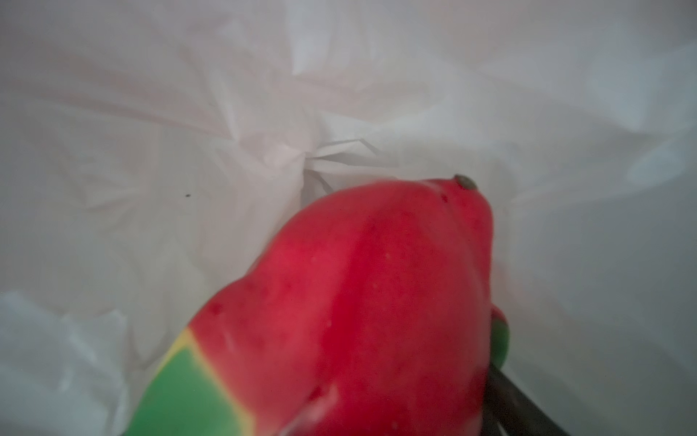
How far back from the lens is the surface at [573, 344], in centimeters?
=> Around 12.9 cm.
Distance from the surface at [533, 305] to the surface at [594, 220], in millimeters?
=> Looks like 57 mm.
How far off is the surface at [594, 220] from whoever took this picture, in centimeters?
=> Close to 13.8 cm.
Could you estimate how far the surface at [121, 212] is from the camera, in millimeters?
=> Close to 185 mm.
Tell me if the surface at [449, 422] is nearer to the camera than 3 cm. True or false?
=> False.
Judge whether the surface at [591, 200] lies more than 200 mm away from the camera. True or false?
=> False.
